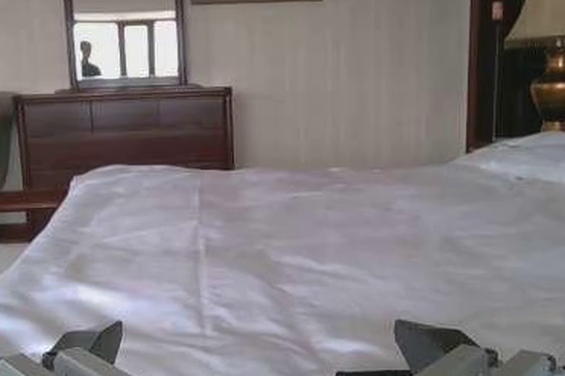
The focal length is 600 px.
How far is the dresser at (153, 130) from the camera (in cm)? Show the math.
True span ≈ 113.9 cm
Edge pixels: (20, 144), (232, 122)
Span in the image = √((232 − 20)² + (144 − 122)²) = 213 px
Depth = focal length × true span / span in the image = 600 × 113.9 / 213 = 320.8 cm
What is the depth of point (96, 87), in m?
3.594
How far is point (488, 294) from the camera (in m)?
0.702
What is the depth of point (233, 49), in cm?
368.8
